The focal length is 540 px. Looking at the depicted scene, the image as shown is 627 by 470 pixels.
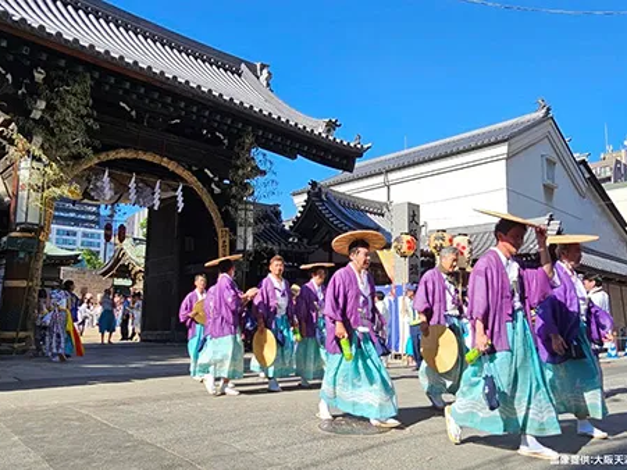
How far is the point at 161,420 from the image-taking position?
543 cm

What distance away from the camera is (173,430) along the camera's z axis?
4998mm

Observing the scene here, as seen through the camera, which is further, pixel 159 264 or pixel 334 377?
pixel 159 264

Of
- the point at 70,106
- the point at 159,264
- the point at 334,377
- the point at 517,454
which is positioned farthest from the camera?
the point at 159,264

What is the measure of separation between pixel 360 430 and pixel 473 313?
62.3 inches

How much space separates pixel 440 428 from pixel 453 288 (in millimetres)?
1645

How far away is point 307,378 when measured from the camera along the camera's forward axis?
8.19m

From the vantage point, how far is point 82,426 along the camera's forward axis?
513 centimetres

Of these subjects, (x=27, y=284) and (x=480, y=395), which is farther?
(x=27, y=284)

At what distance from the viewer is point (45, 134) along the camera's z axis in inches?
402

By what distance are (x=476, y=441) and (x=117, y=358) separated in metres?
9.23

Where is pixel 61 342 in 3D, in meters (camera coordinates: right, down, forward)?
(-5.08, 2.18, 11.13)

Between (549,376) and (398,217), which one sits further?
(398,217)

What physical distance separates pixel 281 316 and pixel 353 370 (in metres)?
2.87

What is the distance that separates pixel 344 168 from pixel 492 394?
35.7 ft

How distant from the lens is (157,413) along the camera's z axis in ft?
19.0

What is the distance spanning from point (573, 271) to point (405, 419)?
238 cm

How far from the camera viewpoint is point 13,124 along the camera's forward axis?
32.9 feet

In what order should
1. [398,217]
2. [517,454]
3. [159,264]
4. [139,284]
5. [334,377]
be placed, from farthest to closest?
[139,284] → [159,264] → [398,217] → [334,377] → [517,454]

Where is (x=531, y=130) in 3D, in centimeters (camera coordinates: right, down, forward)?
(924, -444, 2272)

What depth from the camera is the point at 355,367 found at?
522 cm

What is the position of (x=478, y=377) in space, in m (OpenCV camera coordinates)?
(1.36, 1.17, 4.41)

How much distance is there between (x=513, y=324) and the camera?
4387 millimetres
